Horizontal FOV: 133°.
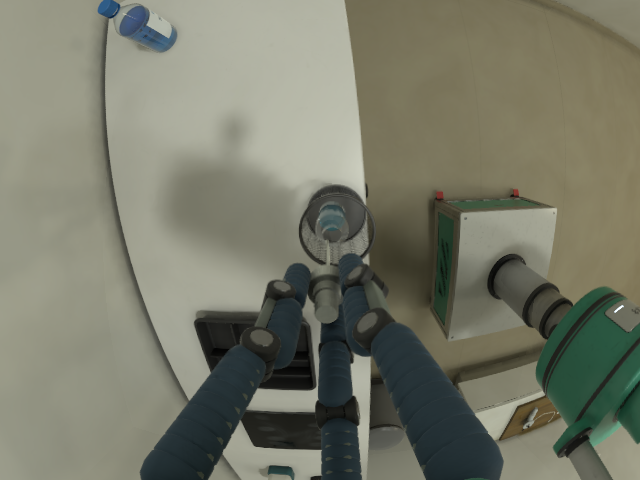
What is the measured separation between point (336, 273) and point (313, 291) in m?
0.02

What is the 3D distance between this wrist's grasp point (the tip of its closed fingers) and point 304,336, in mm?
310

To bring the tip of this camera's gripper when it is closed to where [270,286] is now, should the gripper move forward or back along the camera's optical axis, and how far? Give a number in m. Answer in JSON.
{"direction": "back", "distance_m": 0.033}

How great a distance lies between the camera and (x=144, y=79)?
0.33 metres

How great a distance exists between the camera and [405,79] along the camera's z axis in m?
1.00

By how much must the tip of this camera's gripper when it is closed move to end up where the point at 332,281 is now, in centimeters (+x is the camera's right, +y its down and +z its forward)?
(0.3, -0.7, -0.3)

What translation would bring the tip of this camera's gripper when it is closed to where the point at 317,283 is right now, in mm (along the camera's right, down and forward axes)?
(-6, -5, -2)

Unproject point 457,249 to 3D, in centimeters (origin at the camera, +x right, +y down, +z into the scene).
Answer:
(49.0, 3.4, 90.0)

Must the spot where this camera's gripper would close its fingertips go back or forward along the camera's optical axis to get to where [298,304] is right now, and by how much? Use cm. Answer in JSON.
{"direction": "back", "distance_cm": 3.6}

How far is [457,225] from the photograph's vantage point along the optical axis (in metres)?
0.89

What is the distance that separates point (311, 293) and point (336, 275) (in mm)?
19

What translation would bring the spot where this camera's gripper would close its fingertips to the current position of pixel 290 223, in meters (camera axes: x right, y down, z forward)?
(-0.046, -0.054, 0.225)

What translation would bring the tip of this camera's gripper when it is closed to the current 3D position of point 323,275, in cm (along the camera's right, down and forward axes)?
(-0.2, -1.0, -0.3)

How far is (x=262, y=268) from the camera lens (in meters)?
0.41

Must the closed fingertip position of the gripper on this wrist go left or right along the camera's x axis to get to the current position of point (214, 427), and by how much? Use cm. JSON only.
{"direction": "left", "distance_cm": 3.2}

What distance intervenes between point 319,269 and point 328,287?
0.02 meters

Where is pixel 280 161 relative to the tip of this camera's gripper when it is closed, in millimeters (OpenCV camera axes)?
(-58, -138, 200)

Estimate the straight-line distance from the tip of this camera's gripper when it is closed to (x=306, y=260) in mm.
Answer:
242

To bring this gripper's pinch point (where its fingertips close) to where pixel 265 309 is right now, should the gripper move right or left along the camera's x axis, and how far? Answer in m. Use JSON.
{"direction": "left", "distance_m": 0.029}

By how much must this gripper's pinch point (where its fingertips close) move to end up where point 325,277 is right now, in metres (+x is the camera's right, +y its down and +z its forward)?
(-0.001, -0.009, -0.003)
